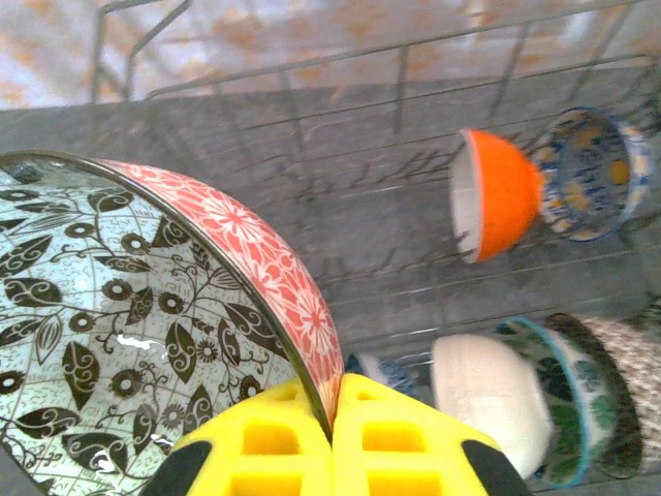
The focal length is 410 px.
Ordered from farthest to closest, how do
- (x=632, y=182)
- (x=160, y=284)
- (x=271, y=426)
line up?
(x=632, y=182), (x=160, y=284), (x=271, y=426)

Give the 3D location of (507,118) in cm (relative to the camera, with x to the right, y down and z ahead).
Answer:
(21.7, -15.8, 50.3)

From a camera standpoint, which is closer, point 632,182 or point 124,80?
point 632,182

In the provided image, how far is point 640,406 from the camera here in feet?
0.80

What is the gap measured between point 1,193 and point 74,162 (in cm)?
3.5

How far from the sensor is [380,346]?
0.41m

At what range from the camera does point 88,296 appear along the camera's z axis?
129 millimetres

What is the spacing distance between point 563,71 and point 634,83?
8.5cm

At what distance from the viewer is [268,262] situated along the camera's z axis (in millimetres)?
77

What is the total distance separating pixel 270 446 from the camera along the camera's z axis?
0.07 m

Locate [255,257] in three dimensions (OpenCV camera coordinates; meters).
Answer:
(-0.015, 0.002, 0.074)

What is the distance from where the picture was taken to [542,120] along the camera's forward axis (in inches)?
19.57

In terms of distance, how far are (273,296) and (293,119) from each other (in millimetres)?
498

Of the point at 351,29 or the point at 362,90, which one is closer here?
the point at 351,29

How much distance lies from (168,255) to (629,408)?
0.29m

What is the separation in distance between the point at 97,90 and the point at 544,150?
1.896 ft

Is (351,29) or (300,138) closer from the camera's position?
(351,29)

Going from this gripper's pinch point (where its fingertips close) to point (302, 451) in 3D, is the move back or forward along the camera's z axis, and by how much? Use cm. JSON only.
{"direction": "back", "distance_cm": 3.0}

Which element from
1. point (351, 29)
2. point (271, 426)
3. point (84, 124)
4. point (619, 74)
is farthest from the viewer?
point (84, 124)

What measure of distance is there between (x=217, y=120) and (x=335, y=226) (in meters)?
0.23

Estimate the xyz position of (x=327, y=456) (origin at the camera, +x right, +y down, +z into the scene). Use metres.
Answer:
(-0.001, 0.032, 0.061)

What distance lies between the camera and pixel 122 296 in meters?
0.13

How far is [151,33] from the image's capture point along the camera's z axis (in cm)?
47.8

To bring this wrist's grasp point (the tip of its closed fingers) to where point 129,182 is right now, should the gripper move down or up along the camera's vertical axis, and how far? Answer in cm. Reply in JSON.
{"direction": "up", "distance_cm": 4.6}

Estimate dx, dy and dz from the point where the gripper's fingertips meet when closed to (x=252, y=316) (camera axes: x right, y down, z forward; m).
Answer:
(-0.024, -0.014, 0.023)

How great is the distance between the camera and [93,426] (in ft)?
0.43

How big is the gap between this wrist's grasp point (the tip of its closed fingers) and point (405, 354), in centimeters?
32.9
